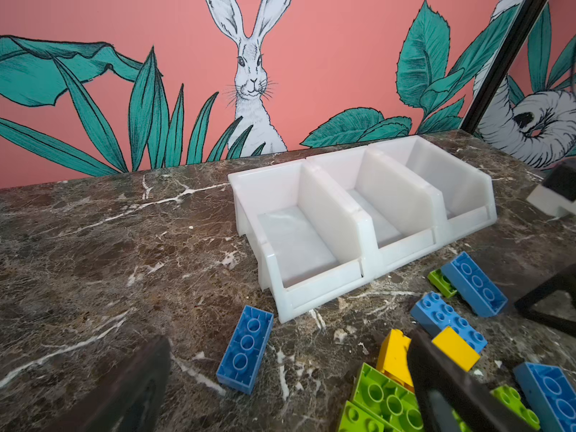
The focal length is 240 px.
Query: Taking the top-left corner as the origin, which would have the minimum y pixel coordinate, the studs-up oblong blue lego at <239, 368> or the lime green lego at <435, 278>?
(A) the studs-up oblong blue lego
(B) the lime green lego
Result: (B) the lime green lego
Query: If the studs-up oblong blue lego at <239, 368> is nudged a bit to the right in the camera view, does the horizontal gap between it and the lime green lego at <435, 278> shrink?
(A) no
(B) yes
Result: (B) yes
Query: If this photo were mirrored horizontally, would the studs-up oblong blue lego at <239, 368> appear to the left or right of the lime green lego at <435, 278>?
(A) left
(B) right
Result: (B) right
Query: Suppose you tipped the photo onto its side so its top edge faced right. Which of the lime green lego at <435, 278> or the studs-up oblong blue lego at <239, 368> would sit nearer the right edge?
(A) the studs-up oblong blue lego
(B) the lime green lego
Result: (B) the lime green lego
